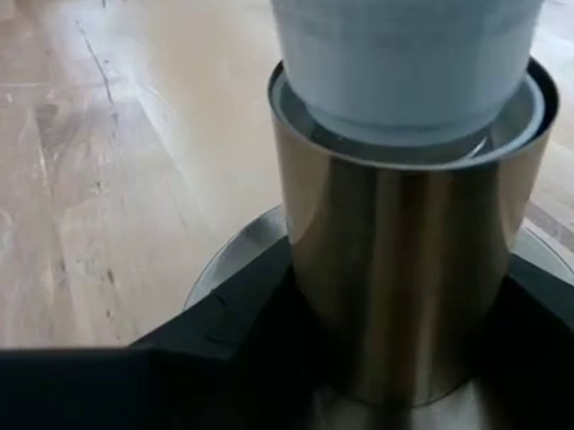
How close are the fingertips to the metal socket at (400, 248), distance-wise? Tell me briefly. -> From the end effector fingertips to the metal socket at (400, 248) it is 47 millimetres.
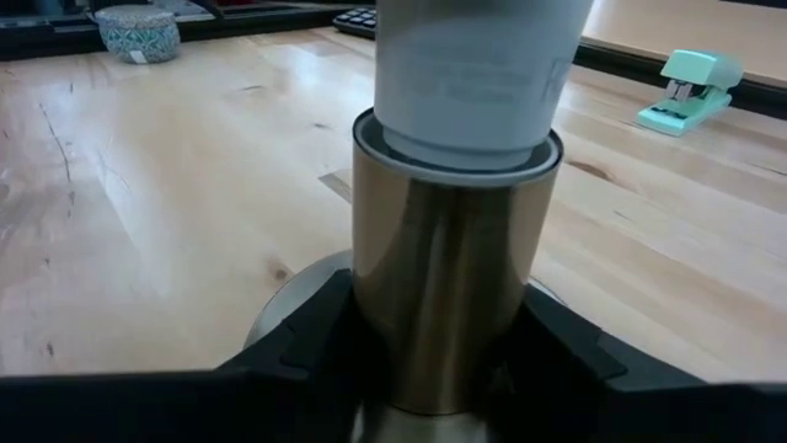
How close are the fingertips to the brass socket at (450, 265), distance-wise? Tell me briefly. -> From the end effector fingertips to the brass socket at (450, 265) it is 43 millimetres.
